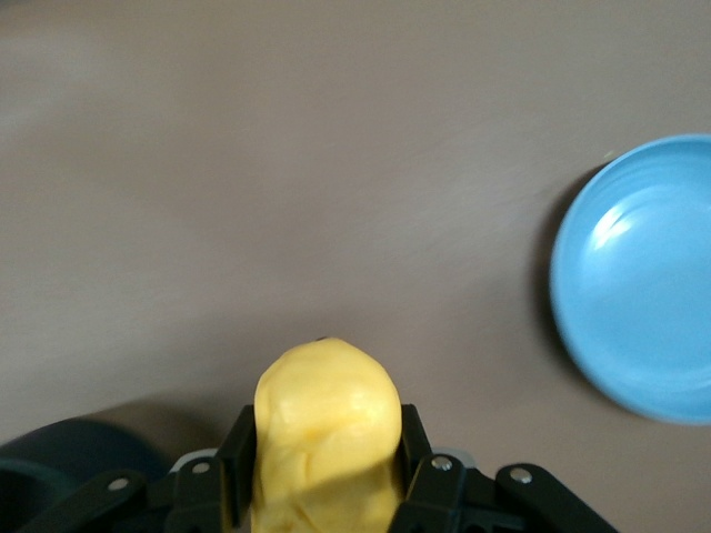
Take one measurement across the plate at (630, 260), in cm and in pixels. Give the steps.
True size ≈ 18.1 cm
Edge pixels: (630, 152), (630, 409)
Size in the image = 409 - 152 = 257 px
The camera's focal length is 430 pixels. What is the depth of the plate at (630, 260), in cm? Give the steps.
Distance = focal length × true size / size in the image = 430 × 18.1 / 257 = 30.3 cm
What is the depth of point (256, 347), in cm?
31.6
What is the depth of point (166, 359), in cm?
31.6
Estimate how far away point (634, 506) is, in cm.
30.9
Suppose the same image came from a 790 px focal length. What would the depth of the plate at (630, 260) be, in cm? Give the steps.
Distance = focal length × true size / size in the image = 790 × 18.1 / 257 = 55.6 cm
